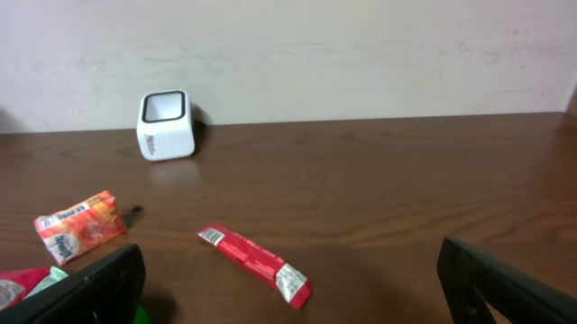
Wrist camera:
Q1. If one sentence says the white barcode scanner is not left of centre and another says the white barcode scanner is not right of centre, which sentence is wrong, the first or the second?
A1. the first

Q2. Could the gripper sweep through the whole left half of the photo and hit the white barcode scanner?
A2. yes

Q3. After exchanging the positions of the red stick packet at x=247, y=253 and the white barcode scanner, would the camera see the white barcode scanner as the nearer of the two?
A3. yes

